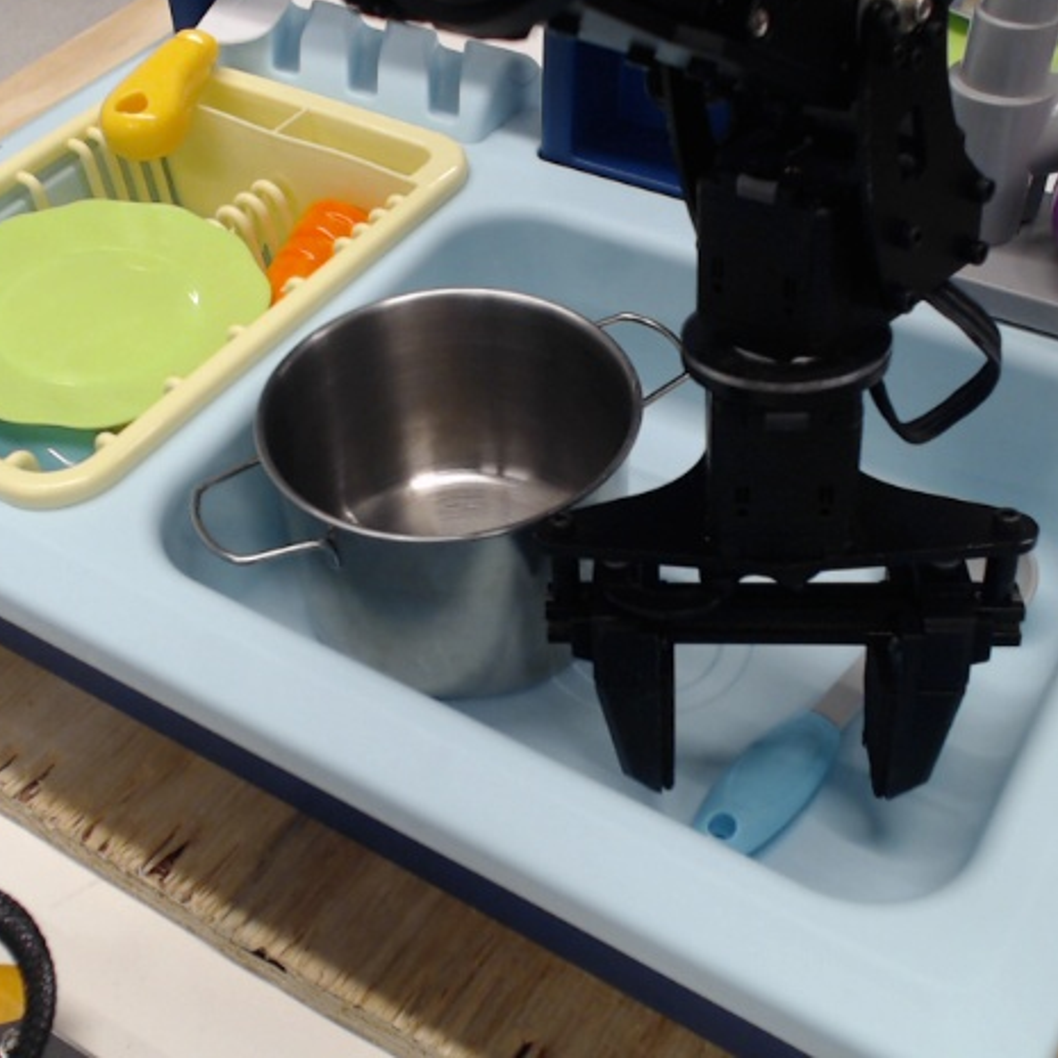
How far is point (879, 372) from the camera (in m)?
0.253
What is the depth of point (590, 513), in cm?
29.9
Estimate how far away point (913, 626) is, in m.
0.287
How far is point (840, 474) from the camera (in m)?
0.267
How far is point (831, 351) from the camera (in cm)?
25.0
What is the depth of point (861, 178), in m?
0.226
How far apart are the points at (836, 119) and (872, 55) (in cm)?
5.1
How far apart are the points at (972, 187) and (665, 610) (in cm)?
10.6
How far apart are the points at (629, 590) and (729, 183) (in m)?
0.092
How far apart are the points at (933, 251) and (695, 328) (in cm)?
4.6
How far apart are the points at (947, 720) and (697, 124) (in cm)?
13.7
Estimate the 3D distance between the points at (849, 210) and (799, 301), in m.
0.018
